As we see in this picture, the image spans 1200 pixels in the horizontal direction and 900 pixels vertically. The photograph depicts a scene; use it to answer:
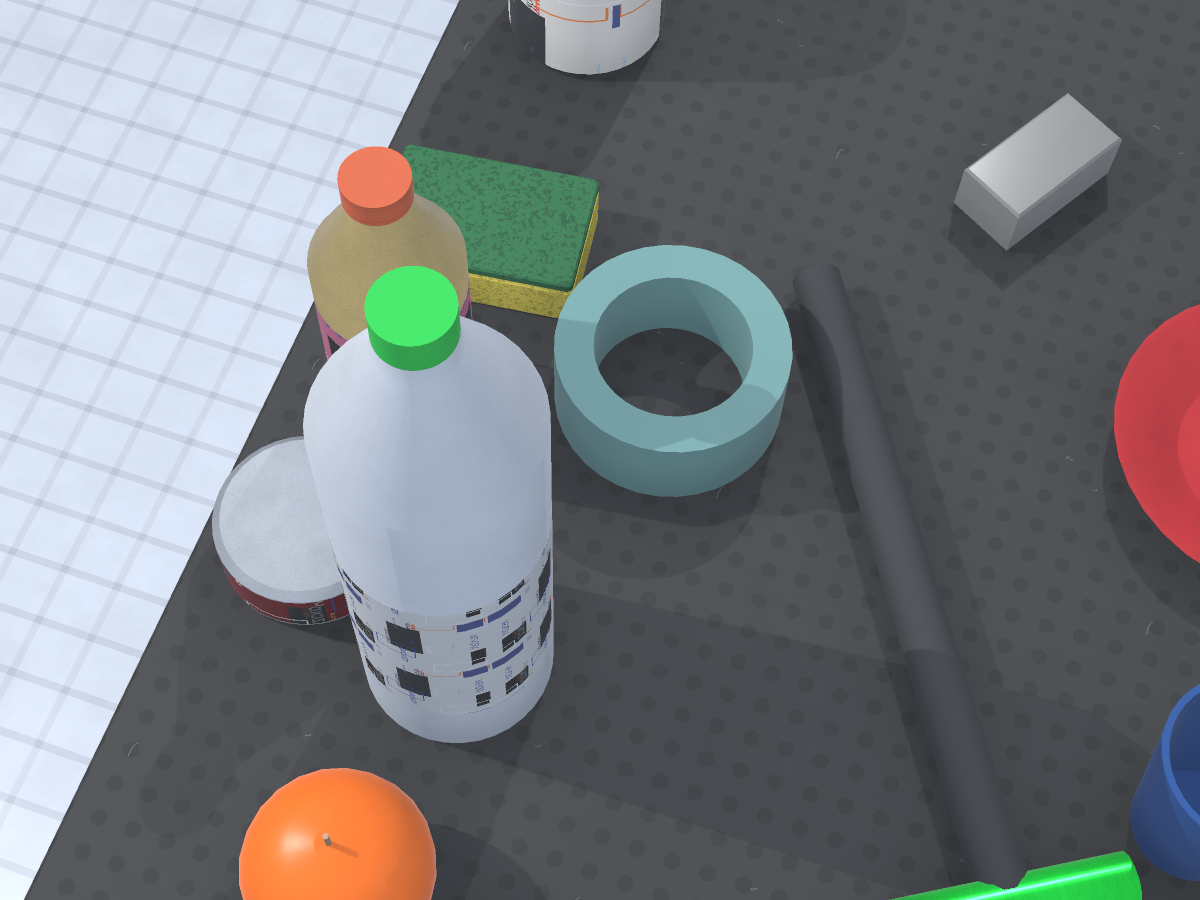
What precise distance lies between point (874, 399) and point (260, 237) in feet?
3.435

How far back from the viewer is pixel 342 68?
1941 millimetres

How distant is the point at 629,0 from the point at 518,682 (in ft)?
1.220

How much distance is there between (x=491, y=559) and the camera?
69.8 cm

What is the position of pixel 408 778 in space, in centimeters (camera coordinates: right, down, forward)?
(-8.6, 14.8, 86.1)

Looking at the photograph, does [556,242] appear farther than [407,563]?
Yes

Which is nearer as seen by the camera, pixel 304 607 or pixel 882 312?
pixel 304 607

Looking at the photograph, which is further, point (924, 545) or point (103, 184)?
point (103, 184)

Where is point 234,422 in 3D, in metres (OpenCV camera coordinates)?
(-0.336, -0.025, 1.758)

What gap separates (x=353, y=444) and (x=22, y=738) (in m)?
1.079

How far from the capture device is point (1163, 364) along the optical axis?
37.26 inches

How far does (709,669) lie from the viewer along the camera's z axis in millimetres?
887

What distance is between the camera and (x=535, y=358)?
960mm

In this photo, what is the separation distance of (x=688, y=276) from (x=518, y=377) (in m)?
0.276

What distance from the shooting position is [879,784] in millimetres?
864

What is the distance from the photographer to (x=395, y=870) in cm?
77.5

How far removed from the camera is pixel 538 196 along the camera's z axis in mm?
963
